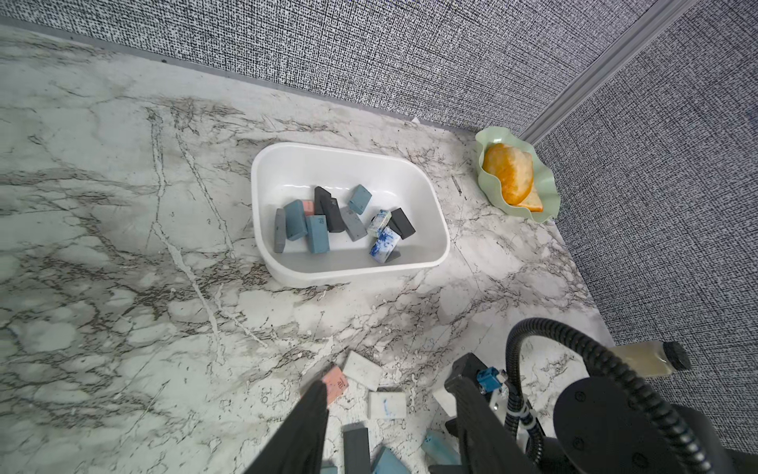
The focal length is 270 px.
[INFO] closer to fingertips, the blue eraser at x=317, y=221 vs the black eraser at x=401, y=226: The blue eraser
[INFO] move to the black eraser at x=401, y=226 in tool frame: Right: 0.022 m; down: 0.074 m; forward: 0.305 m
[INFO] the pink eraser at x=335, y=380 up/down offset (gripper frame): Down: 0.160 m
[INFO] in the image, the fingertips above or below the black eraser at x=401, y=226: Below
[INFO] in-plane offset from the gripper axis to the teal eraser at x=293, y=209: Left: 0.115 m; down: 0.027 m
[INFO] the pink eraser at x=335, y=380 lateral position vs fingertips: Left: 0.054 m
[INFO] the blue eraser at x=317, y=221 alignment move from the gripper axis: Left: 0.085 m; down: 0.038 m
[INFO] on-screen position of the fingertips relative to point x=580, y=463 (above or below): Above
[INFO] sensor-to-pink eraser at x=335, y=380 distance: 0.278 m
